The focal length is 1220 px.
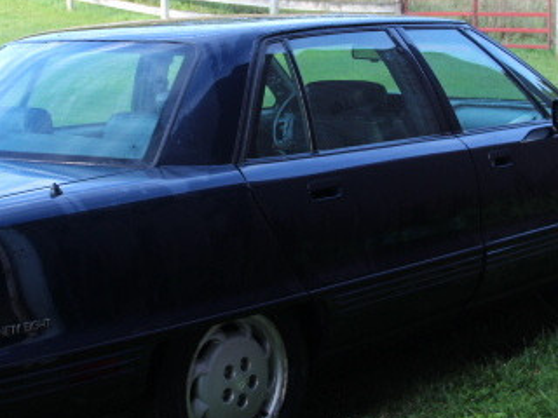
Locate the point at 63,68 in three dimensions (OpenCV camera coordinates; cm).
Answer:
(-76, -50, 427)

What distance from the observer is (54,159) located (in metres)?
3.82

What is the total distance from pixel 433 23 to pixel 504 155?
654 millimetres

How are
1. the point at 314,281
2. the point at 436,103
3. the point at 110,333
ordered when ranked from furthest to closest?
the point at 436,103 → the point at 314,281 → the point at 110,333

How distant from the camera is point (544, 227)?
481 cm

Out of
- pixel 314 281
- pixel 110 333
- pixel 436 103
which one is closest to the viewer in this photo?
pixel 110 333

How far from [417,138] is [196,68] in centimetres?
96

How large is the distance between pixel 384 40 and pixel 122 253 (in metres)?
1.70

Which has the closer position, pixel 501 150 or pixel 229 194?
pixel 229 194

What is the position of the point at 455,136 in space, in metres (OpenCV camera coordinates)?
(0.66, -0.27, 4.57)

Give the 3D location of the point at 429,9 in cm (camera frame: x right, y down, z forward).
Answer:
(266, -353, 2181)

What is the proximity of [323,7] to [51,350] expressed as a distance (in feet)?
62.0

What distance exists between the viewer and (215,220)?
11.8ft

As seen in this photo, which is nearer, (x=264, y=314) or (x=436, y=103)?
(x=264, y=314)

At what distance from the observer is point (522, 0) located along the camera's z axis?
20955 millimetres

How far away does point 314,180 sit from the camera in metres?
3.95

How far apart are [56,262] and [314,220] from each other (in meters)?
1.00

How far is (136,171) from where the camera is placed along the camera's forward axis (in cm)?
364

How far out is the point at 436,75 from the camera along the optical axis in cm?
466

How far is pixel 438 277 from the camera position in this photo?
14.3 ft

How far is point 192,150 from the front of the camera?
12.3 ft

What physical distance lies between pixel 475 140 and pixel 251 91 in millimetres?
1068

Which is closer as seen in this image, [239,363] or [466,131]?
[239,363]
